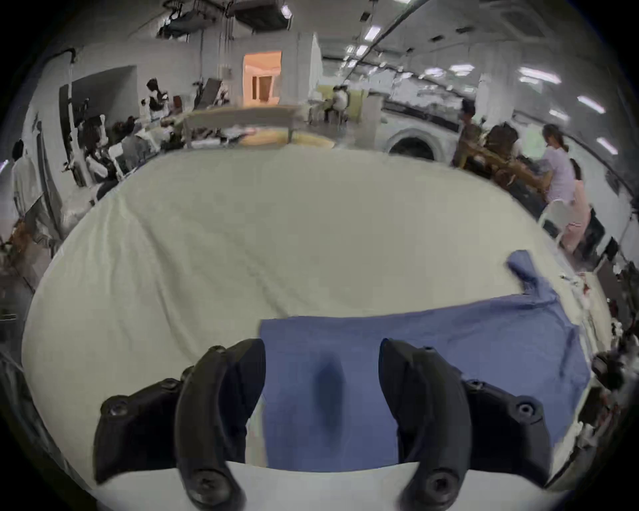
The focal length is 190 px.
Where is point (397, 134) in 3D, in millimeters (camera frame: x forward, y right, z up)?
(920, 463, 728)

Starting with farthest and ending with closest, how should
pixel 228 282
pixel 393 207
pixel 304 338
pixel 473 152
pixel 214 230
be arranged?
1. pixel 473 152
2. pixel 393 207
3. pixel 214 230
4. pixel 228 282
5. pixel 304 338

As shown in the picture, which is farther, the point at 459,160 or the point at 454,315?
the point at 459,160

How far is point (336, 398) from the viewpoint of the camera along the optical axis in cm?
13.2

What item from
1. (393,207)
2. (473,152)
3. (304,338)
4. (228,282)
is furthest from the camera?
(473,152)

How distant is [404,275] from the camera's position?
0.779 feet

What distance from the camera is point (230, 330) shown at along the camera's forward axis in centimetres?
16.6

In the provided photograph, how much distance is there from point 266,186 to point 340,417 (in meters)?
0.404

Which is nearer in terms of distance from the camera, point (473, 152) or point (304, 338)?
point (304, 338)

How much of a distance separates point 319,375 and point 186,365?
13.0 centimetres

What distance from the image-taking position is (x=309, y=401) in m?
0.129

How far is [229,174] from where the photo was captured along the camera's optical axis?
420 mm

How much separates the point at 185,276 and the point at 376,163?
24.61 inches

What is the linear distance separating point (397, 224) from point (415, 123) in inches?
38.89

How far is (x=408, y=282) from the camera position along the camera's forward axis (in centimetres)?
23.0

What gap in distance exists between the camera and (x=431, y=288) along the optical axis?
0.226 m

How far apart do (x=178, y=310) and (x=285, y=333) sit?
127mm

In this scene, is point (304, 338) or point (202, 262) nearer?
point (304, 338)

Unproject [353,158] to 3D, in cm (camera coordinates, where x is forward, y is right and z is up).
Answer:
(59.9, 11.9, 34.2)

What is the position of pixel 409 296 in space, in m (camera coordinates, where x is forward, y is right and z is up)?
(0.215, 0.112, -0.050)

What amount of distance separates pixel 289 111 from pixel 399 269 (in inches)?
32.82

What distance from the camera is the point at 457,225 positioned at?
35.4cm

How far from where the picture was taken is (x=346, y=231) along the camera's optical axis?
29.0 centimetres
